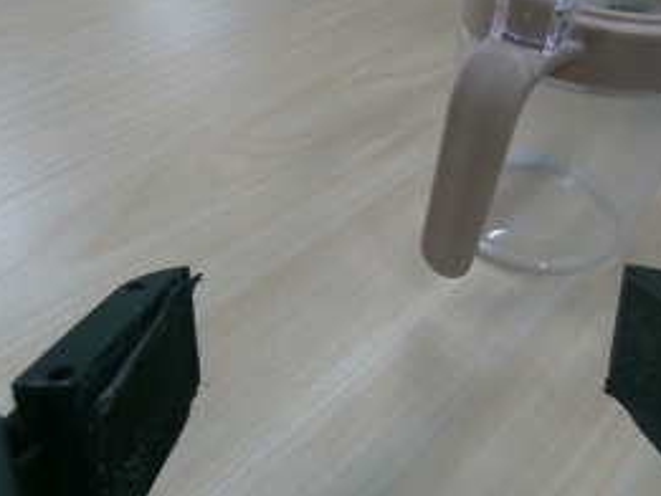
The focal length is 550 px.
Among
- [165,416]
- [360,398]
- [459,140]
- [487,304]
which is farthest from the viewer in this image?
[487,304]

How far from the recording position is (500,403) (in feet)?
0.537

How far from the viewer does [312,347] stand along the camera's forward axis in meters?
0.179

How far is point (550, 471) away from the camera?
149mm

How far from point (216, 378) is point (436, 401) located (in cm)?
6.8

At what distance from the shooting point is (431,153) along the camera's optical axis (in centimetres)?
24.7

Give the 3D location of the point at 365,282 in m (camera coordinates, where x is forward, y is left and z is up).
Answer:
(0.197, -0.013, -0.012)

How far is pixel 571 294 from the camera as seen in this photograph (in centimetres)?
19.1

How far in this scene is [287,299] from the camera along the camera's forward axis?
19.2 centimetres

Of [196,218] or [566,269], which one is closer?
[566,269]

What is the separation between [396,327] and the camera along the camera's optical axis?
0.601 ft

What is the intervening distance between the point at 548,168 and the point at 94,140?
7.73 inches

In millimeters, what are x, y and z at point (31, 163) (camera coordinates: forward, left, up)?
(245, 129, 37)

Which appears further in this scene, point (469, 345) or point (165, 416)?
point (469, 345)

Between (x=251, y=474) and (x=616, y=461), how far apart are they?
0.103 m

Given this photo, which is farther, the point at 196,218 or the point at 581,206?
the point at 196,218

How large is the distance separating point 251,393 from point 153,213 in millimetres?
92

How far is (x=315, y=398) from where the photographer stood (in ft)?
0.547

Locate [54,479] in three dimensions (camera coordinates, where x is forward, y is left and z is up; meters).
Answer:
(0.067, 0.033, -0.028)

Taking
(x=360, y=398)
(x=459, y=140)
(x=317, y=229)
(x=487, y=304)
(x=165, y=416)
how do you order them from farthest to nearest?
(x=317, y=229) → (x=487, y=304) → (x=360, y=398) → (x=459, y=140) → (x=165, y=416)

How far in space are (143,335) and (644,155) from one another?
0.509 ft

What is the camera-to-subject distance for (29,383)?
65 mm

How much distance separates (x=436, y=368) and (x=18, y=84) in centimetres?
25.4
